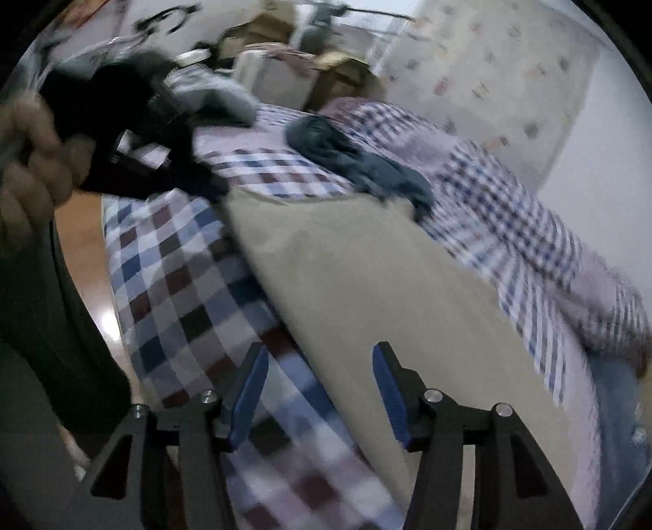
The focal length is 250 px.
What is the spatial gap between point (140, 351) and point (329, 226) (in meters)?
0.22

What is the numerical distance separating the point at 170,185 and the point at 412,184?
433 mm

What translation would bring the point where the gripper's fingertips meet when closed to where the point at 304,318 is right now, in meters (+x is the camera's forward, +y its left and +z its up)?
(0.058, 0.014, 0.009)

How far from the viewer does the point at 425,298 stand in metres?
0.25

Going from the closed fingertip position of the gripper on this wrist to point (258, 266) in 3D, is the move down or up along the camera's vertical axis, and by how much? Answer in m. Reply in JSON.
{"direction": "up", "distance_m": 0.049}

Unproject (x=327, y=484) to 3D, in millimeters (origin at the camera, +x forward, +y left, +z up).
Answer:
(125, -3, -132)

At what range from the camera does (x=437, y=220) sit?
55.4 cm

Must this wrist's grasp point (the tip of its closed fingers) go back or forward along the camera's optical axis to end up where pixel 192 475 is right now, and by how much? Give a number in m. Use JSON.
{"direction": "back", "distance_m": 0.085}

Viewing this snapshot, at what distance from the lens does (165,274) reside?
0.18 metres

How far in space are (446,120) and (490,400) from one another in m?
1.49

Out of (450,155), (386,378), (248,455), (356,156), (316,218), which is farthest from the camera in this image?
(450,155)

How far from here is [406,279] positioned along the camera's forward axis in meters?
0.26

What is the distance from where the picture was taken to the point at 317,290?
20.7 centimetres

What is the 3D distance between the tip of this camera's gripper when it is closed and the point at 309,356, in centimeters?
5.0

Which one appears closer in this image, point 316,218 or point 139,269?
point 139,269

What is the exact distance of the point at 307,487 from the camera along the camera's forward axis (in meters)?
0.12

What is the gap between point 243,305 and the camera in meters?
0.19

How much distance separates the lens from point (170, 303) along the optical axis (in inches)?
6.72

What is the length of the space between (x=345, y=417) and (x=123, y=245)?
24.6 centimetres

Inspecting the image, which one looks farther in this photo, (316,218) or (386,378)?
(316,218)

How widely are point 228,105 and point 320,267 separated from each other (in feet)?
1.38

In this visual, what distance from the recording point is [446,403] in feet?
0.23

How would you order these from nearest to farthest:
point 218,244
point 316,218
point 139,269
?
point 139,269 < point 218,244 < point 316,218

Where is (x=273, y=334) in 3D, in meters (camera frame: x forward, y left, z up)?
(0.185, 0.036, -0.039)

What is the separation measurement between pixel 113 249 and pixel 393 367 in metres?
0.25

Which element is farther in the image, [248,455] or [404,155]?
[404,155]

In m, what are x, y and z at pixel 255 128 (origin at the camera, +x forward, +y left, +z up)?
(0.463, 0.146, 0.339)
